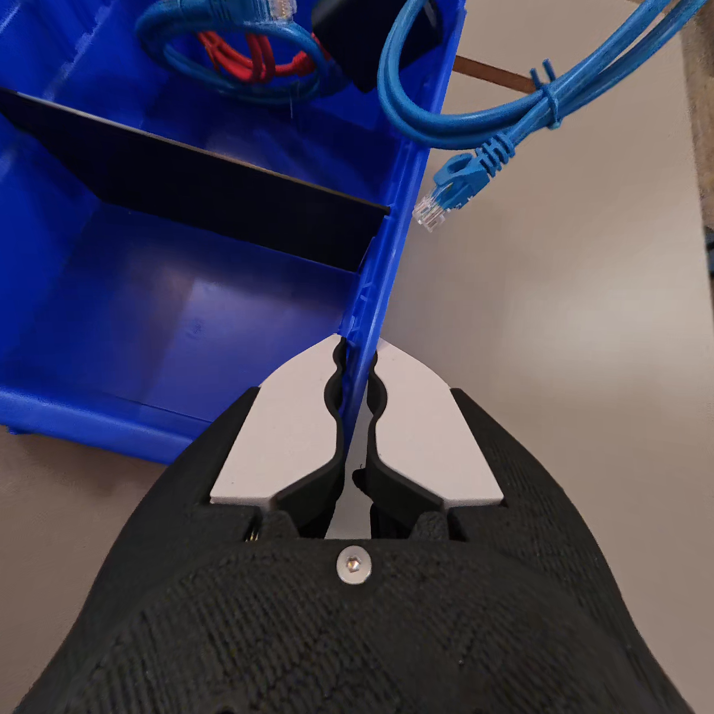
What's nearer the camera in this picture, pixel <373, 343> or pixel <635, 501>?
pixel <373, 343>
What's the depth to pixel <379, 396>, in centimeters?
9.7
Could you estimate how far pixel <681, 185> is from the camera, in centimeters?
30.2
Say the depth of pixel <584, 185>. In centimeters, please.
28.2
